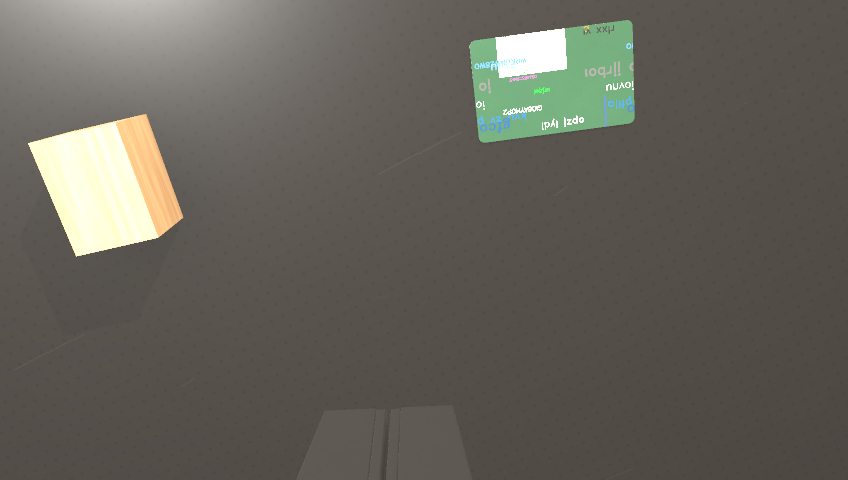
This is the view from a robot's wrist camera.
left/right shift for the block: left: 14.7 centimeters
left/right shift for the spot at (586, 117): right: 9.7 centimeters
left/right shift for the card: right: 7.8 centimeters
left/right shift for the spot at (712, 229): right: 17.7 centimeters
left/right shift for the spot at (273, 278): left: 8.0 centimeters
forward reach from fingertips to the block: 20.7 centimeters
